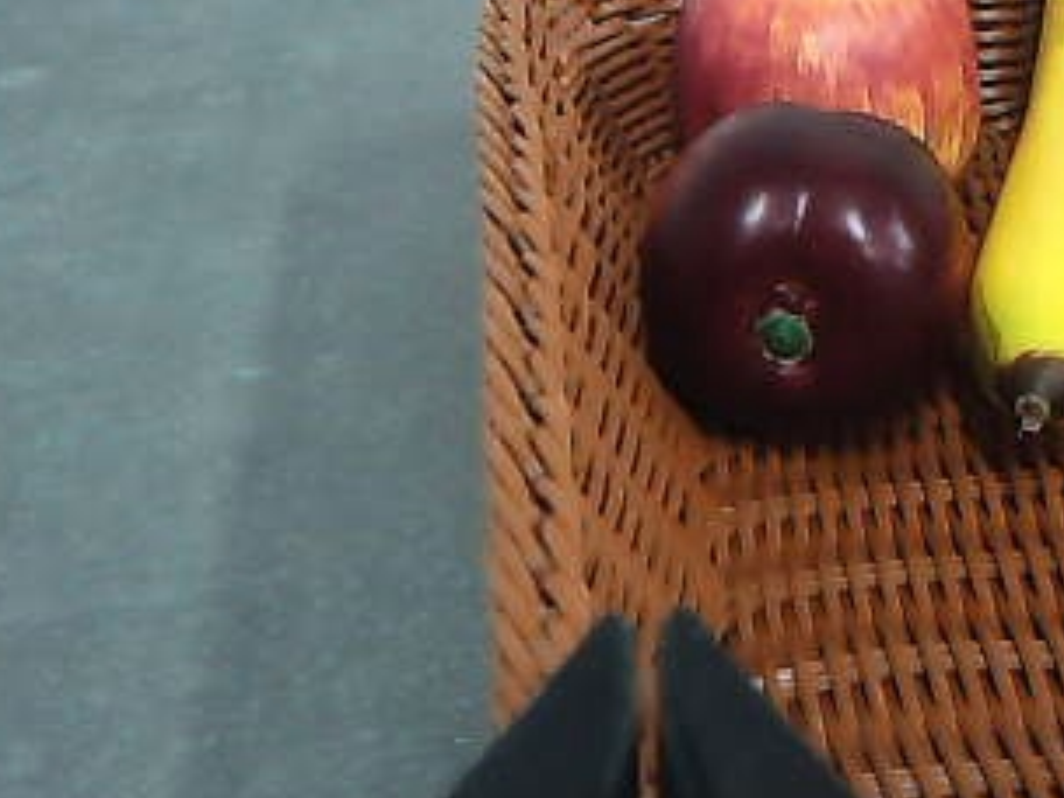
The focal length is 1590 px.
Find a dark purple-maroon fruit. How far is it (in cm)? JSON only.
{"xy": [806, 250], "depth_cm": 29.0}
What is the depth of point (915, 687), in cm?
26.6
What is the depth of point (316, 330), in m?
0.383
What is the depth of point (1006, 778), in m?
0.249
